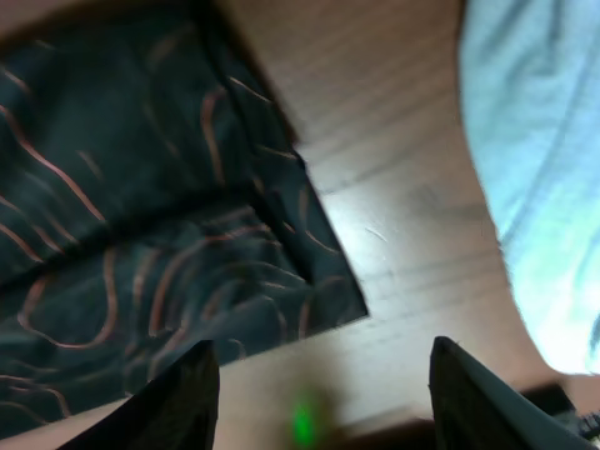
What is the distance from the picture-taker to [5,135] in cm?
15.0

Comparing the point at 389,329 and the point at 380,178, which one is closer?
the point at 380,178

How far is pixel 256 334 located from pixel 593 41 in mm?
193

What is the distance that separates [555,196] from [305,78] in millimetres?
125

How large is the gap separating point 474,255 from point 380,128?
0.295 ft

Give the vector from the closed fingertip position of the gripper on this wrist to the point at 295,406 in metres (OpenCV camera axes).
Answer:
(-0.007, 0.085, 0.171)

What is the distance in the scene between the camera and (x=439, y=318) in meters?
0.229

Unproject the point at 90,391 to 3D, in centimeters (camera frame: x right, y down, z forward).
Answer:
(-11.9, 9.6, 23.8)

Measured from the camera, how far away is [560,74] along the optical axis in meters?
0.143

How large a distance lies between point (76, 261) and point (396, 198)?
144 mm

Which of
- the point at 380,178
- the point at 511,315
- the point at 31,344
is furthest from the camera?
the point at 511,315

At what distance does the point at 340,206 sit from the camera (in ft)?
0.596

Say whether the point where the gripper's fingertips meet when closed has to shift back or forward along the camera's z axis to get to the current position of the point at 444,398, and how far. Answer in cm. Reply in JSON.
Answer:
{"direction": "back", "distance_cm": 1.9}

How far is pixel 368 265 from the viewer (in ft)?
0.665

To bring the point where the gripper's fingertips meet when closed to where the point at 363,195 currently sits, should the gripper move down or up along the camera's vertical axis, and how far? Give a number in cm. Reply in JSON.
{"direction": "up", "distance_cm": 4.7}

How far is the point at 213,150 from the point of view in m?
0.156

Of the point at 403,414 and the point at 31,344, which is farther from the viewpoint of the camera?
the point at 403,414

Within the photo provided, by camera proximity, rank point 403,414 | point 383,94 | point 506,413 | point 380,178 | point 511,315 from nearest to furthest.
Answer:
1. point 506,413
2. point 383,94
3. point 380,178
4. point 511,315
5. point 403,414

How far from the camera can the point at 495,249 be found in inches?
8.01

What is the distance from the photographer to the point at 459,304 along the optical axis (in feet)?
0.735

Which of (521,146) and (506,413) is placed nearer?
(506,413)

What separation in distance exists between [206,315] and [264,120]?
0.105 metres

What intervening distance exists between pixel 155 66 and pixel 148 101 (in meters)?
0.013

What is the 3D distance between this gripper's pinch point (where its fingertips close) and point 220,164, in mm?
93

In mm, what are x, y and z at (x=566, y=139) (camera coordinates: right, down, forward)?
(110, -35, 160)

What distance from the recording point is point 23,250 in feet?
0.591

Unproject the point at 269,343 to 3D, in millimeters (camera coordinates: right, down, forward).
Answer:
(-16, 64, 221)
